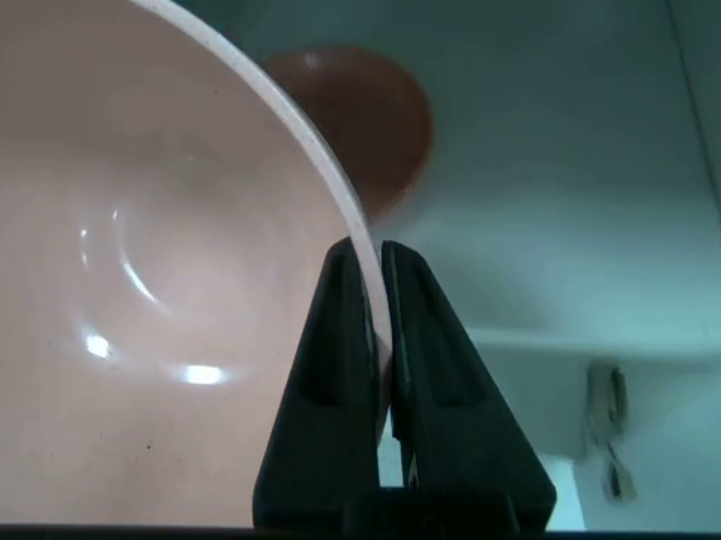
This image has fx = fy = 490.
How much distance separates the camera from the pink bowl at 99,255? Answer in a sentence.
That's 6.1 in.

Which has more distance from the camera: point 657,432 or point 53,360? Answer in a sentence.
Point 657,432, it's more distant.

Roughly how far is point 35,348 from the pink bowl at 99,255 in the actual scene? Answer in a sentence.
I get 1.4 in.

Depth of point 35,348 from the viewer? Tell me briefly.
Maybe 5.9 in.

Range to point 254,194? Answer in a sentence.
I'd estimate 5.5 in.

Going by depth from the camera, is point 27,174 the nearer one relative to point 455,240? Return a boolean.
True

Distance of point 44,459 from the lens? Tell me briefly.
Approximately 5.6 in.

How far is point 657,432 away from point 53,360? Tell me briefly.
About 13.4 in apart.

